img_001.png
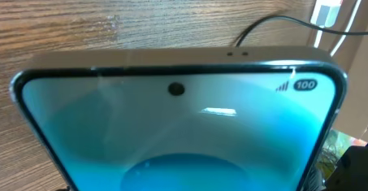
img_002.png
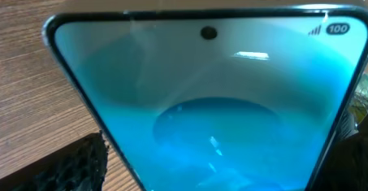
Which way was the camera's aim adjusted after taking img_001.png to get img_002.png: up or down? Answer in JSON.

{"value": "down"}

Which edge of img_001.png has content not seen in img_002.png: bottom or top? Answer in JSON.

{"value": "top"}

